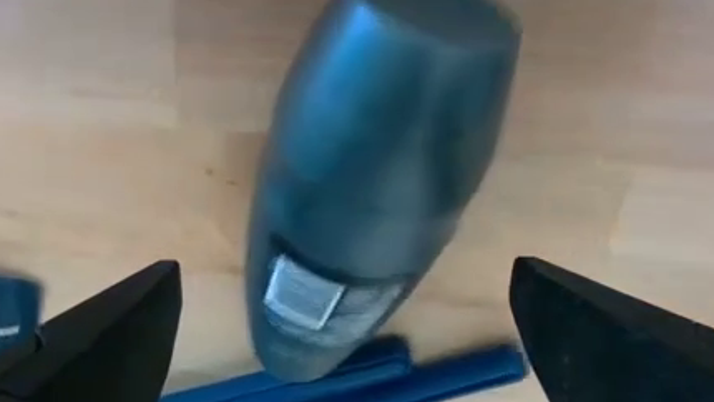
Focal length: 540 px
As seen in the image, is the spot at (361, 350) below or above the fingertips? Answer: The spot at (361, 350) appears below the fingertips in the image.
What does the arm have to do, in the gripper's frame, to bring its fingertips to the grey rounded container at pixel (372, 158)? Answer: Right: 1 millimeter; up: 27 millimeters; forward: 1 millimeter.
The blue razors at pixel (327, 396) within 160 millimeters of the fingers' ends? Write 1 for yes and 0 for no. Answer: 1
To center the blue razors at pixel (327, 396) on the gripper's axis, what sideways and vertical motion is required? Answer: Shift 4 millimeters to the left and 65 millimeters down.
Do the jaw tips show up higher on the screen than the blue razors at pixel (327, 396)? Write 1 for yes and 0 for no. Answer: 1.
